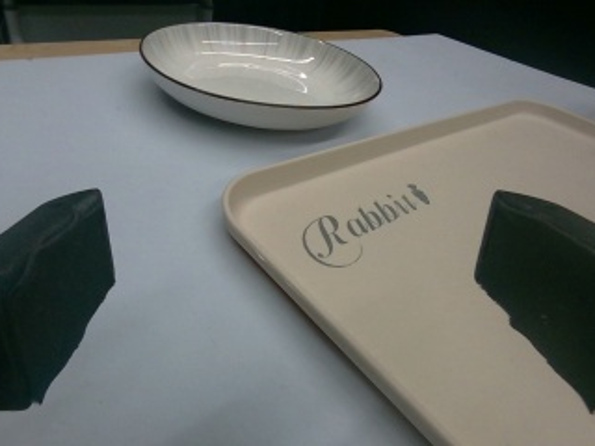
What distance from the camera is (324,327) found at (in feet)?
0.478

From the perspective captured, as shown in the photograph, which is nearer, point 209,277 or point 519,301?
point 519,301

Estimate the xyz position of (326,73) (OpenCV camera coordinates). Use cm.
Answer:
(2.5, -13.2, 35.7)

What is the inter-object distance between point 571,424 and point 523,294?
0.096 m

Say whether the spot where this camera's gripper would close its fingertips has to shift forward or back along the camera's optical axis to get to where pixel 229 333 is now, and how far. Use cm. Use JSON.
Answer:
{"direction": "forward", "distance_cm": 3.1}

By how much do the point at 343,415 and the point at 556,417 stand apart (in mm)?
76

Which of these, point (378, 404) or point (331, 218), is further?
point (331, 218)

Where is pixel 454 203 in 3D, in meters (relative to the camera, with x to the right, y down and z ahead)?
(0.093, -0.012, 0.249)

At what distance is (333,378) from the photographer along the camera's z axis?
139 millimetres

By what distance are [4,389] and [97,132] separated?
206 millimetres

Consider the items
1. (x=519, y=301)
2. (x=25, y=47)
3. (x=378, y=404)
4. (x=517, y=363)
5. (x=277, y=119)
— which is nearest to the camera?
(x=519, y=301)

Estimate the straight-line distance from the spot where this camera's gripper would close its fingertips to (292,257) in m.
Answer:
0.069

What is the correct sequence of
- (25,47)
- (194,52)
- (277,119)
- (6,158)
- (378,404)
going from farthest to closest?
(25,47), (194,52), (277,119), (6,158), (378,404)

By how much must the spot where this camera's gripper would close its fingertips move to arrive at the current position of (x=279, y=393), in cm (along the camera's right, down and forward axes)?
(-0.7, 5.3, 1.8)

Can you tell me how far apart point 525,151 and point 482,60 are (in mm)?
305

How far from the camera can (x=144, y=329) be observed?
137mm

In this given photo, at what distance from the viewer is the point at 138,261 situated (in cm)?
16.0

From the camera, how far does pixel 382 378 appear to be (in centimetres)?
13.2

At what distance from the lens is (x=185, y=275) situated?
0.523ft

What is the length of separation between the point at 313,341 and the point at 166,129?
171 mm

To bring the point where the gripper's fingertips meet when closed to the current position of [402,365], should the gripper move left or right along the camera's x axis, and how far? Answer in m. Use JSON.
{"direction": "right", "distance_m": 0.036}

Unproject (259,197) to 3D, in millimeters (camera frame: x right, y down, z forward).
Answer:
(-20, -13, 210)

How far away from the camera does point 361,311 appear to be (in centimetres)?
16.3

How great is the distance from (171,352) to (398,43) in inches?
21.76

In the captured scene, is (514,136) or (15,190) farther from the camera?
(514,136)

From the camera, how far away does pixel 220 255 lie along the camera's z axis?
0.173 m

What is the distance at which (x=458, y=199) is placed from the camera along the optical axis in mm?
253
